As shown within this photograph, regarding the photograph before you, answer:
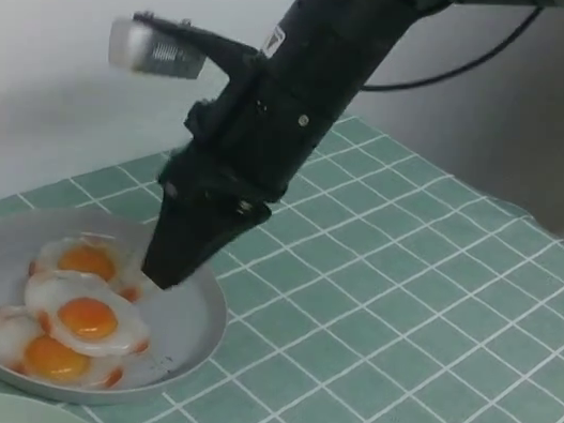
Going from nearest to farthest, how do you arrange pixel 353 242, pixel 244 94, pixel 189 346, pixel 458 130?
pixel 244 94
pixel 189 346
pixel 353 242
pixel 458 130

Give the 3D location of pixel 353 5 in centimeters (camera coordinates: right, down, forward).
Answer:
(3.6, -10.3, 49.6)

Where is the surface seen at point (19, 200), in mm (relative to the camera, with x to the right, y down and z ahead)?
(-206, -9, 752)

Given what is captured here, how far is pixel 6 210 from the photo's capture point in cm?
73.4

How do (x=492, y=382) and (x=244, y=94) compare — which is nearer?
(x=244, y=94)

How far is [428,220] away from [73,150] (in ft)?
1.139

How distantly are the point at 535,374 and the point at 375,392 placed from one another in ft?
0.486

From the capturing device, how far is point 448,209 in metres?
0.955

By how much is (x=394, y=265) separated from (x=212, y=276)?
190 millimetres

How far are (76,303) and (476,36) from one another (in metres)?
0.725

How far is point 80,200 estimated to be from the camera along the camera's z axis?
78.0cm

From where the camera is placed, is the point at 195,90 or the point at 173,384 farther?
the point at 195,90

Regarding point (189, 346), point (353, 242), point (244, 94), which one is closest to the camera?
point (244, 94)

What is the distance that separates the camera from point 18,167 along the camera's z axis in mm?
735

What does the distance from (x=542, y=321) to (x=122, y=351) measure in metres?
0.375

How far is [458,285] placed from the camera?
32.95 inches

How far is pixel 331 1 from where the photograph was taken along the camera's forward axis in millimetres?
499

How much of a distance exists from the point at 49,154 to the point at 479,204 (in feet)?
1.454

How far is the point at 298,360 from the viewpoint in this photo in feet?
2.264

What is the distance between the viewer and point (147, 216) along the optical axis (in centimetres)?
78.9

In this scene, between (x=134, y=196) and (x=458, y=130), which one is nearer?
(x=134, y=196)

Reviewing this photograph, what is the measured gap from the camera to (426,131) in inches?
48.29

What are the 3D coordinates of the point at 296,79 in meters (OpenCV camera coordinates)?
(0.008, -0.069, 0.512)
